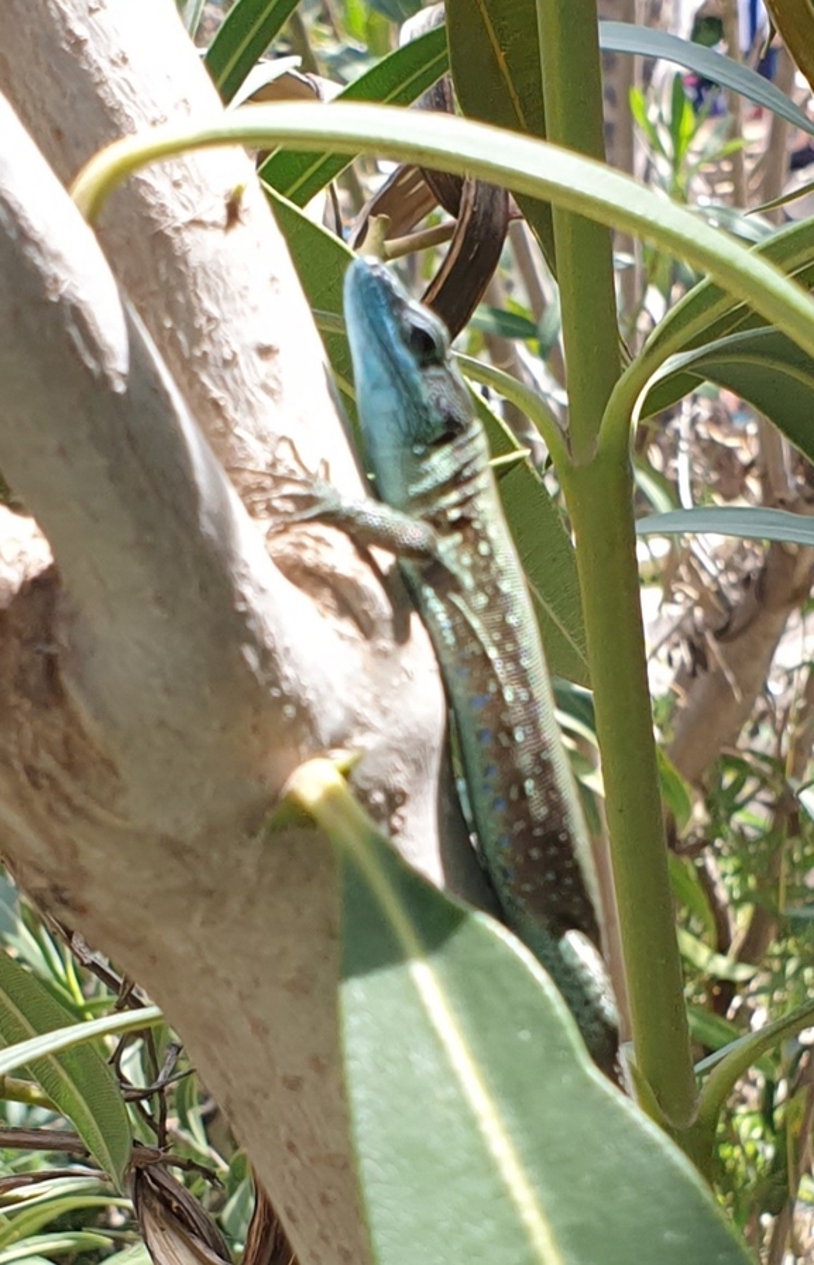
> How far does the camera sit from the green plant stem at (628,779)? (Unit: metres)
0.131
> please estimate depth for the lizard at (473,631)
(Unit: metres)
0.148
